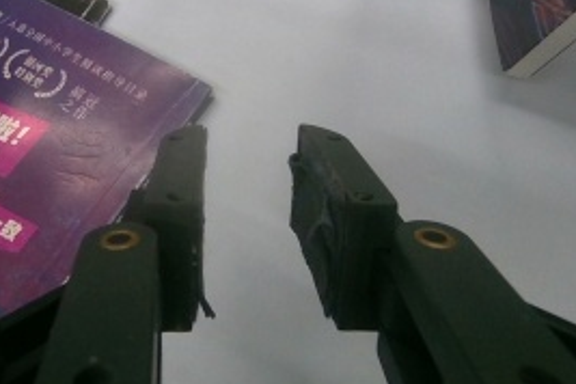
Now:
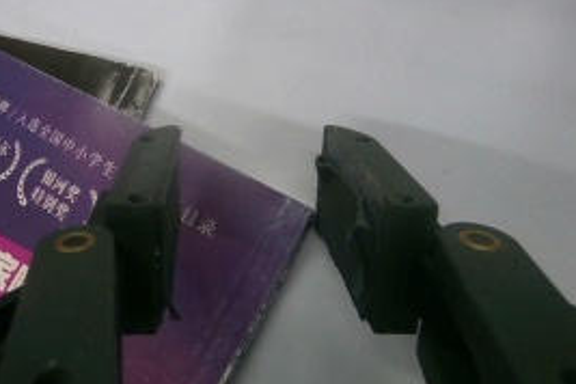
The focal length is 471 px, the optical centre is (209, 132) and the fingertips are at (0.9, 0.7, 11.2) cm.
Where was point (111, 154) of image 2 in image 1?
[78, 48]
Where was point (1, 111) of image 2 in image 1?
out of view
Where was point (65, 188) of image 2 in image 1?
[42, 68]
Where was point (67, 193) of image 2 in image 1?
[43, 71]
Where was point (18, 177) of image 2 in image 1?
[5, 61]
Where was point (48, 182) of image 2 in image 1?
[29, 64]
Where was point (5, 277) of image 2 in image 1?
out of view
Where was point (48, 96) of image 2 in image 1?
[35, 10]
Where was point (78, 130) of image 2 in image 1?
[56, 33]
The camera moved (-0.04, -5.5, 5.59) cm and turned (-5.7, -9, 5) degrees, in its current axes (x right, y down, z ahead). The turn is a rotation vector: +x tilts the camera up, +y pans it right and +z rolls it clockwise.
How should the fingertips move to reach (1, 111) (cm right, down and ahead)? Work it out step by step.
Same point in image 1: out of view, so can't triangulate
Depth by eye ≈ 14.4 cm
Right of the camera = (x - centre x) × depth / focal length = (1 - 209) × 14.4 / 471 = -6.4 cm
Down from the camera = (y - centre y) × depth / focal length = (111 - 132) × 14.4 / 471 = -0.6 cm
From the fingertips = (right, down, depth) - fingertips = (-6.4, -0.6, 14.4) - (0.9, 0.7, 11.2) = (-7.3, -1.3, 3.2) cm
Is that point where the fingertips would close? no
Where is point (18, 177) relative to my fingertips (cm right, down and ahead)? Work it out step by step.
Same point in image 1: (5, 61)
Lens distortion: small
Without the rotation = (5, 61) rotated by (5.7, 9, -5) degrees = (78, 32)
Shift in y = 32 - 177 = -145 px
Pixels from centre = 32 - 132 = -100 px
Depth = (focal length × move down - pixels from centre × move ahead) / shift = (471 × (-5.5) - (-100) × 5.59) / (-145) = (-2590.5 - (-559)) / (-145) = -2031.5 / (-145) = 14.0 cm
Right of the camera = (x - centre x) × depth / focal length = (18 - 209) × 14.0 / 471 = -5.7 cm
Down from the camera = (y - centre y) × depth / focal length = (177 - 132) × 14.0 / 471 = 1.3 cm
From the fingertips = (right, down, depth) - fingertips = (-5.7, 1.3, 14.0) - (0.9, 0.7, 11.2) = (-6.6, 0.6, 2.8) cm
Is that point where the fingertips would close? no
